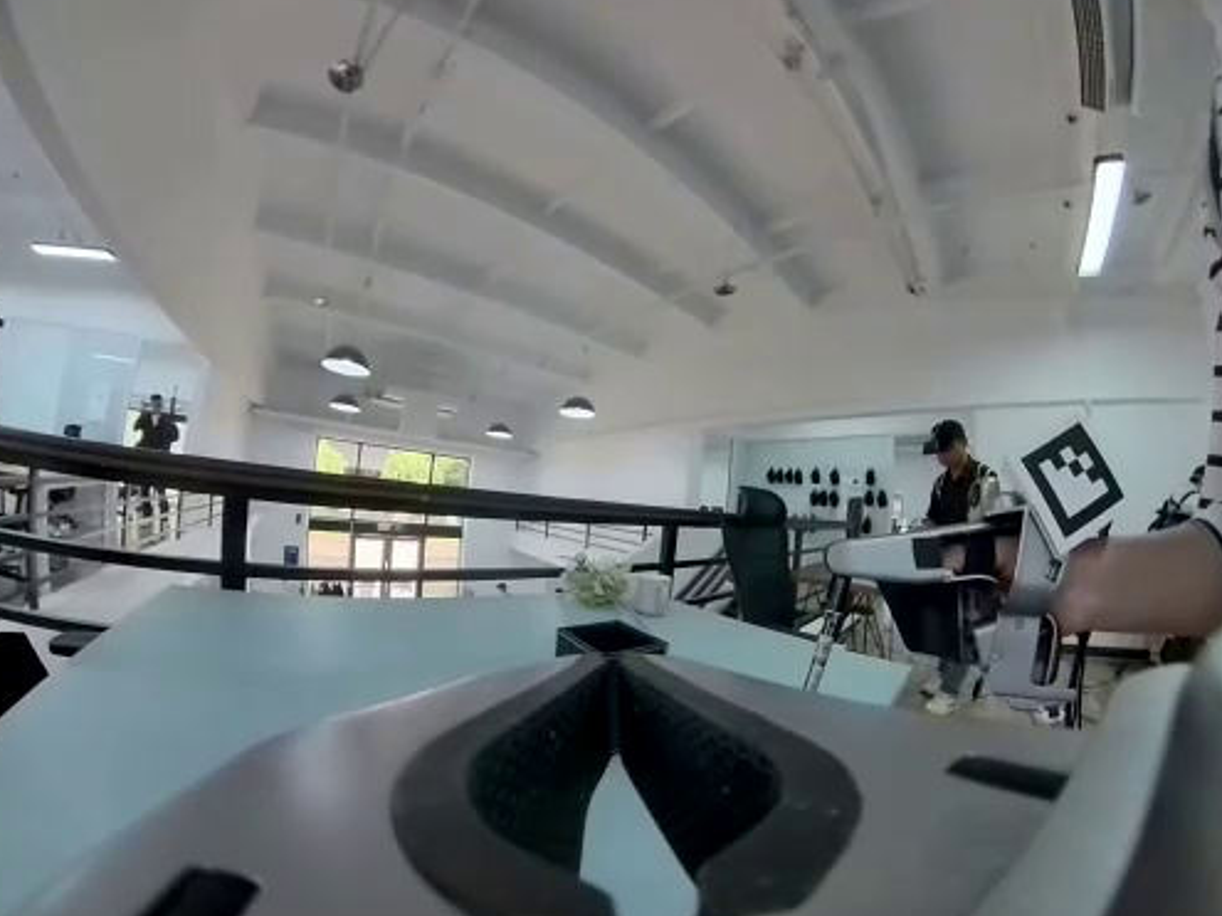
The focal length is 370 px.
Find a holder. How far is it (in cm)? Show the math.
Location: (611, 638)
Endpoints: (556, 638), (657, 638)
Span in the image = 657 - 556 = 101 px
Physical span ≈ 12.0 cm
Distance from the camera = focal length · physical span / span in the image = 370 · 12.0 / 101 = 44.0 cm
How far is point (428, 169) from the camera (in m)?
2.672
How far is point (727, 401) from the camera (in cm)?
562.0
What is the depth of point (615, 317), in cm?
579.5
